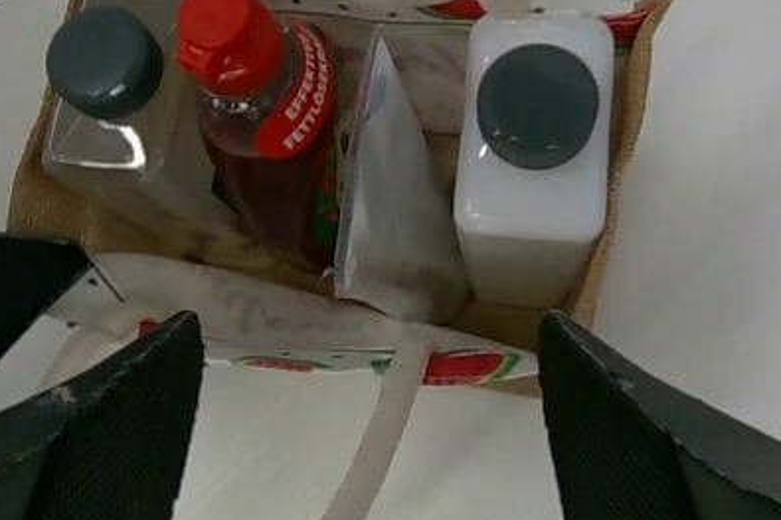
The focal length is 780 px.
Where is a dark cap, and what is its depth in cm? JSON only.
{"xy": [538, 103], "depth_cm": 22.3}
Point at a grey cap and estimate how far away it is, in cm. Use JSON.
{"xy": [109, 84], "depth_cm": 24.3}
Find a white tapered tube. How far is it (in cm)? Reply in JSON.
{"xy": [390, 184], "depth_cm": 23.2}
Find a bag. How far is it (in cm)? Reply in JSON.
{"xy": [635, 76], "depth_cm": 24.6}
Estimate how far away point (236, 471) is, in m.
0.385
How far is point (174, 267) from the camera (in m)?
0.316
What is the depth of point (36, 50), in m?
0.465
